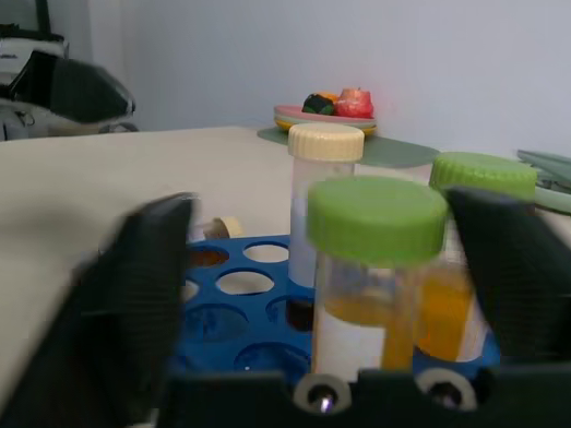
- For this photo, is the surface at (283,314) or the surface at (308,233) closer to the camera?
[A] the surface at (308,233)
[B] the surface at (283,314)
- [A] the surface at (308,233)
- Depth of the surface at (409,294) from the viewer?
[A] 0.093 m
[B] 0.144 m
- [A] 0.093 m
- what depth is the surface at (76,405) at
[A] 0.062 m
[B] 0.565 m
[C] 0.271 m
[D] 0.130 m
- [A] 0.062 m
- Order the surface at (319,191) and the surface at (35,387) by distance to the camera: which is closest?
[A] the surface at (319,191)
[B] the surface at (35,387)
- [B] the surface at (35,387)
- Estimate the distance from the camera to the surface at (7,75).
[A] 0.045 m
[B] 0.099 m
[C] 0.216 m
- [C] 0.216 m
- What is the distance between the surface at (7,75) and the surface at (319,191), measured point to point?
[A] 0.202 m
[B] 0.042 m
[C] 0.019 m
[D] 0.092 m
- [A] 0.202 m
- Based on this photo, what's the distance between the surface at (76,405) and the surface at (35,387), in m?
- 0.008 m
